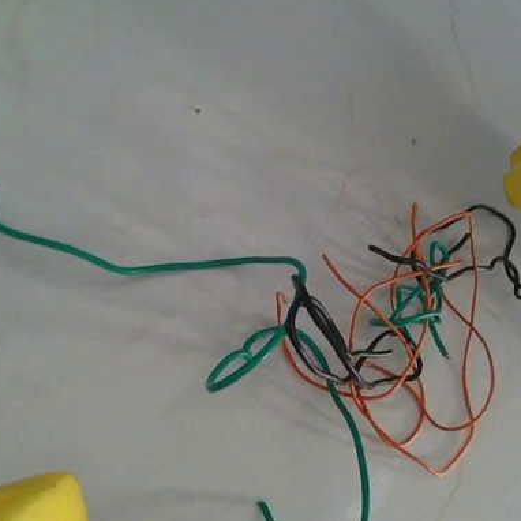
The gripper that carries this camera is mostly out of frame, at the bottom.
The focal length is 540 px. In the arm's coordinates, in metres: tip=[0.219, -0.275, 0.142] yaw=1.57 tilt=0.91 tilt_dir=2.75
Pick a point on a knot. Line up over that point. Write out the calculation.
Knot: at (382, 334)
Spot straight below the gripper: (170, 505)
Offset right in the image ≈ 0.092 m
Offset up in the image ≈ 0.075 m
Image right, in the arm's axes = (cos(yaw), sin(yaw)) = (cos(1.57), sin(1.57)) = (0.001, 1.000)
Image up, in the arm's axes = (-sin(yaw), cos(yaw)) = (-1.000, 0.001)
Move = offset right × image right + offset up × image up = 0.092 × (0.001, 1.000) + 0.075 × (-1.000, 0.001) = (-0.075, 0.092) m
Target = tip + move = (0.219, -0.275) + (-0.075, 0.092) = (0.144, -0.183) m
Distance to move = √((-0.075)² + 0.092²) = 0.119 m
Lined up before the move (within 0.02 m)? 0.119 ≥ 0.02, so no
